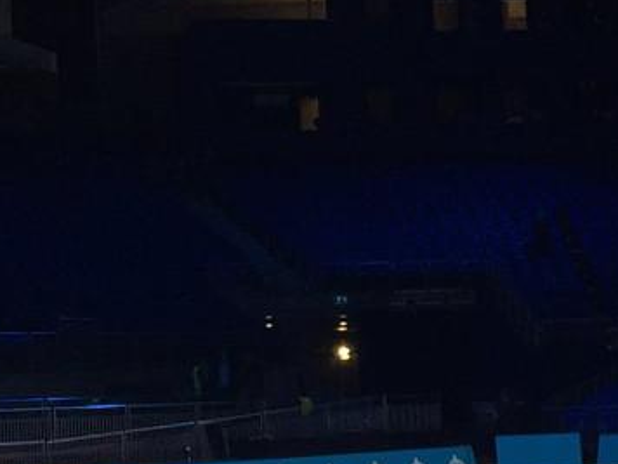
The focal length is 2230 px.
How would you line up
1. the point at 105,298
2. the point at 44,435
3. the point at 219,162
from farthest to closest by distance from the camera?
1. the point at 219,162
2. the point at 105,298
3. the point at 44,435

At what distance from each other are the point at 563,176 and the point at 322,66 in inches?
251

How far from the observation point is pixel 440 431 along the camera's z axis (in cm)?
4265

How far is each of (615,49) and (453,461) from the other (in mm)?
17598

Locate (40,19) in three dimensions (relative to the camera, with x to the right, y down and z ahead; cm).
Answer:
(-606, -478, 5070)

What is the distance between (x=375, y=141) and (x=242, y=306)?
8.15 m

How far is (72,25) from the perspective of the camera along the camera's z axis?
169 feet

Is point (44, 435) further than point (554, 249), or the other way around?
point (554, 249)

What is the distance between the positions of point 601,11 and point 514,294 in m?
10.5

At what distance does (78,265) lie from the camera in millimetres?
45925

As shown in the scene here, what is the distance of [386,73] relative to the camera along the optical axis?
53.5 m

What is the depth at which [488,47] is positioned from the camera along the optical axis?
53.6 metres

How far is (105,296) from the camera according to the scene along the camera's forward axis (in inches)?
1762

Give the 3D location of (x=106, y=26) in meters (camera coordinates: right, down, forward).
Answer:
(-4.88, -4.94, 54.08)

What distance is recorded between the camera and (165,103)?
2149 inches

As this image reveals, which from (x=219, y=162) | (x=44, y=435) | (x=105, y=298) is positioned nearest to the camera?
(x=44, y=435)

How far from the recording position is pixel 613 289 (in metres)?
49.1

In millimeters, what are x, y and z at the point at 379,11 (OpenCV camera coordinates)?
(1751, -5481, 55592)

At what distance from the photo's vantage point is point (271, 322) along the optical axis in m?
47.0

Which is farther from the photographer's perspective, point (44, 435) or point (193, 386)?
point (193, 386)

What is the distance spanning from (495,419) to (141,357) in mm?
7138

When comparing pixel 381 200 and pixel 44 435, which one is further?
pixel 381 200

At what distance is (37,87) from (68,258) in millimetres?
6092
